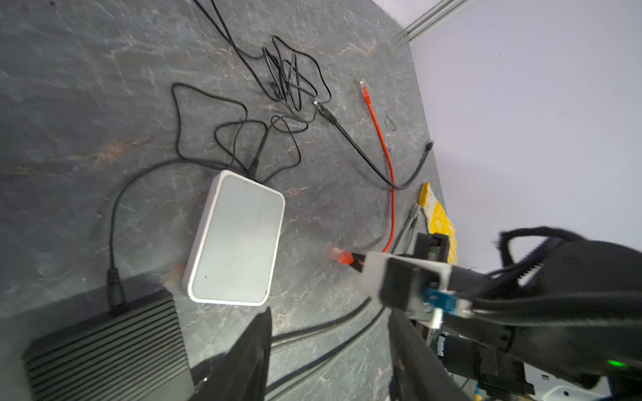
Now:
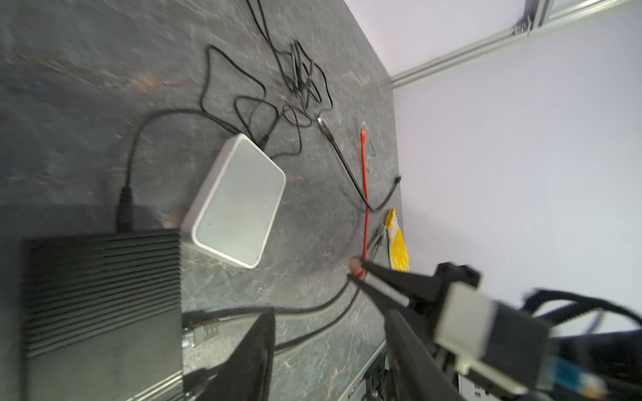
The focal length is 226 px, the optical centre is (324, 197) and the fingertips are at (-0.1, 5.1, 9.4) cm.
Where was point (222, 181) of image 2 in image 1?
[209, 229]
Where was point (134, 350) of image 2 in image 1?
out of view
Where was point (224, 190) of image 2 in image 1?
[215, 237]
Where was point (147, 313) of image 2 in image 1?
[155, 384]
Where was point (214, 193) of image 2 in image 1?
[204, 244]
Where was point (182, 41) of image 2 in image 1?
[143, 92]
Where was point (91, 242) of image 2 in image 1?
[83, 337]
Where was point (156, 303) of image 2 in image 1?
[163, 372]
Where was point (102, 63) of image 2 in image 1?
[65, 149]
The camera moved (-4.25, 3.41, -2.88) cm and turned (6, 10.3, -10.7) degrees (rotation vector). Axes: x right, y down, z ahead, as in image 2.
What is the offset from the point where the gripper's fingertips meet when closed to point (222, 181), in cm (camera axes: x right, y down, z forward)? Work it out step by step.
In image 1: (209, 229)
Lens distortion: small
Without the rotation = (209, 229) rotated by (-6, -10.3, 10.7) degrees = (142, 230)
Disparity in x = 142 - 222 = -80 px
Pixels from centre = 142 - 324 = -182 px
Depth = (focal length * move right - pixels from centre * move ahead) / disparity = (226 * (-4.25) - (-182) * (-2.88)) / (-80) = (-960.5 - 524.16) / (-80) = -1484.66 / (-80) = 18.6 cm
Right of the camera = (x - centre x) * depth / focal length = (222 - 324) * 18.6 / 226 = -8.4 cm
Down from the camera = (y - centre y) * depth / focal length = (181 - 197) * 18.6 / 226 = -1.3 cm
From the fingertips = (right, down, depth) - fingertips = (-8.4, -1.3, 18.6) - (-0.1, 5.1, 9.4) = (-8.3, -6.4, 9.2) cm
Between the fingers? no
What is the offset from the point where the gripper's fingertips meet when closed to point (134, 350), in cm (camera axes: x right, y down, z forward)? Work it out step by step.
In image 1: out of view, so can't triangulate
Depth by eye ≈ 13.2 cm
Right of the camera ≈ -11.2 cm
Down from the camera ≈ 8.4 cm
From the fingertips = (right, down, depth) - fingertips = (-11.2, 8.4, 13.2) - (-0.1, 5.1, 9.4) = (-11.1, 3.3, 3.8) cm
Between the fingers? no
